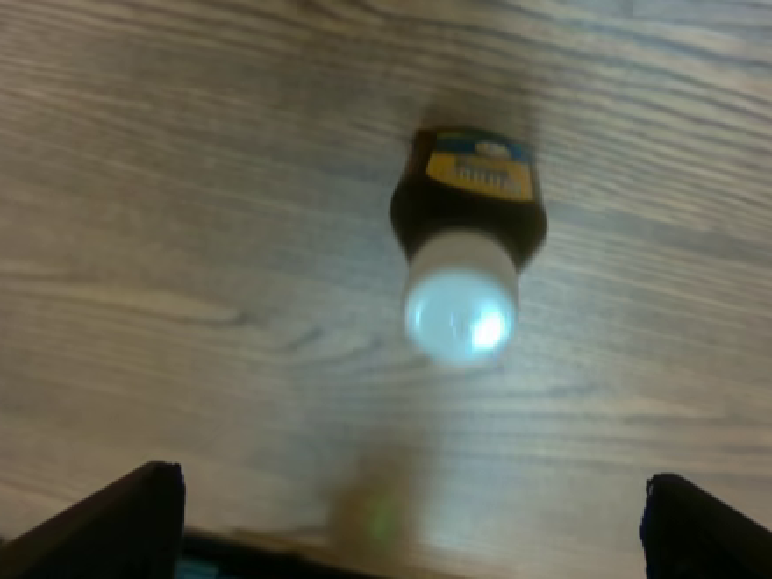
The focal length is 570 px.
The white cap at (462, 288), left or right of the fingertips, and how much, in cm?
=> From here, 1.3 cm to the right.
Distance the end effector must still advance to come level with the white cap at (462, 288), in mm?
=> That'd be 53 mm.
